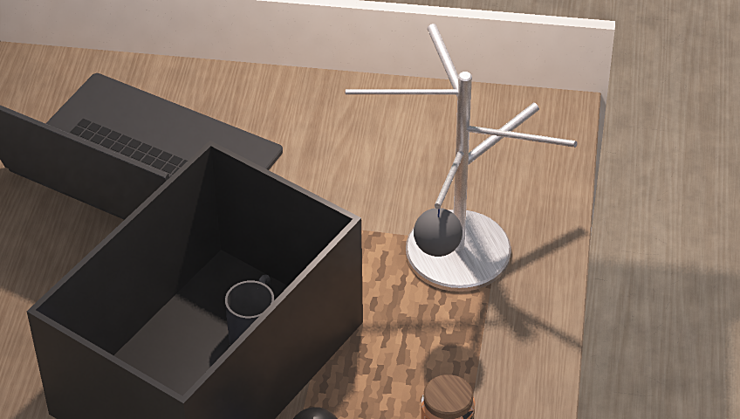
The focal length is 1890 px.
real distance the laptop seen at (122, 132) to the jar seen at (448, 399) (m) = 0.8
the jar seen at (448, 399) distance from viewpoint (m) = 2.5
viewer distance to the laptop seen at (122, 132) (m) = 3.0
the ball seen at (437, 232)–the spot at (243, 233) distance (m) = 0.3
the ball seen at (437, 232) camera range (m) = 2.5
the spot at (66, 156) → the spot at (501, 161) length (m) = 0.7
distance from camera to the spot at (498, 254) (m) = 2.8
